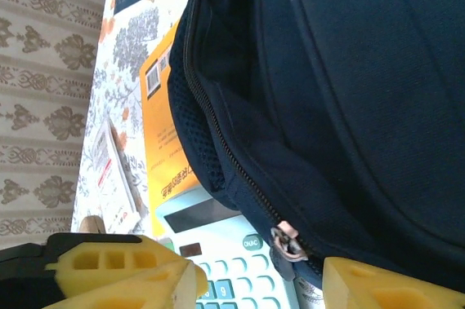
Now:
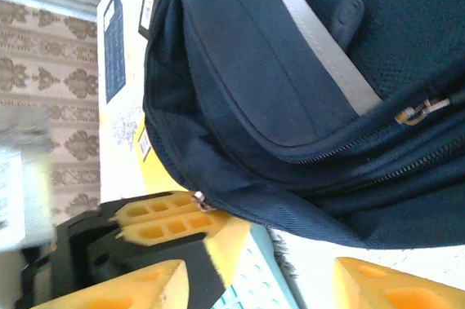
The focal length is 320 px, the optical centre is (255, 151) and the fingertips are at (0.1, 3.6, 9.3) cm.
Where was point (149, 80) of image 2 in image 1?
[198, 32]
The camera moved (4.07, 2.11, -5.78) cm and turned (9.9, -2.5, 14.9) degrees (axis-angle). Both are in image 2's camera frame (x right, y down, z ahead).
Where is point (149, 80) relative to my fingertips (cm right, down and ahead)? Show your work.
In image 1: (198, 32)
Lens distortion: small
Corrected for the turn = (198, 32) rotated by (-9.9, 2.5, -14.9) degrees = (194, 107)
Parallax in x = 194 − 149 = 45 px
Pixels from centre = 194 − 255 = -61 px
Depth = (focal length × move right − pixels from centre × move ahead) ÷ parallax = (320 × 4.07 − (-61) × (-5.78)) ÷ 45 = (1302.4 − 352.58) ÷ 45 = 949.82 ÷ 45 = 21.1 cm
Right of the camera = (x − centre x) × depth ÷ focal length = (149 − 255) × 21.1 ÷ 320 = -7.0 cm
Down from the camera = (y − centre y) × depth ÷ focal length = (80 − 151) × 21.1 ÷ 320 = -4.7 cm
From the fingertips = (right, down, depth) − fingertips = (-7.0, -4.7, 21.1) − (0.1, 3.6, 9.3) = (-7.1, -8.3, 11.8) cm
Would the fingertips close on that exact spot? no
